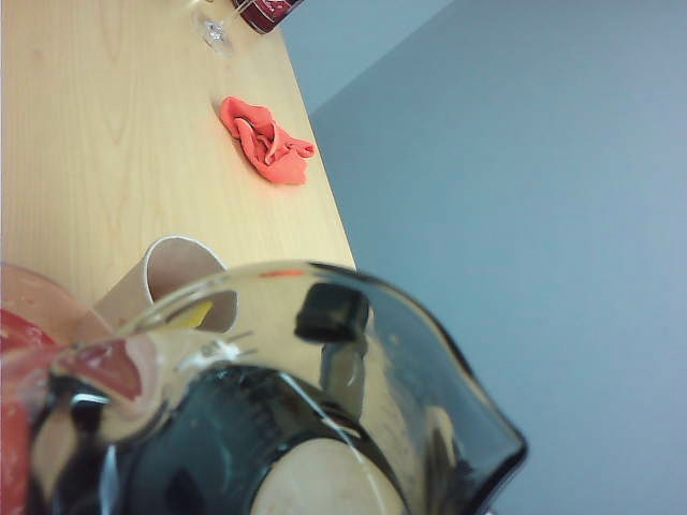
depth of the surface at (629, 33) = 149 cm
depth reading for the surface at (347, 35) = 214 cm
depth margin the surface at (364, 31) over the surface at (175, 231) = 169 cm
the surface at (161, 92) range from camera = 55 cm
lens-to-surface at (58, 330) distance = 32 cm
